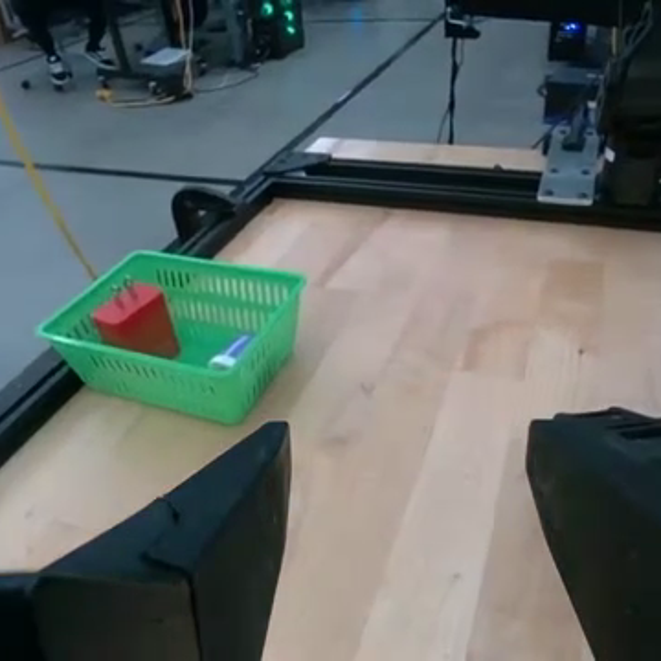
Are my finger tips less than 20 centimeters off from the green basket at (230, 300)? Answer in JSON.
=> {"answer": false}
The red block — depth? Use centimetres. A rough figure will do. Answer in JSON.
=> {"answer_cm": 40}
Is the red block located at the right of the gripper, in this picture? Answer in JSON.
=> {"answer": false}
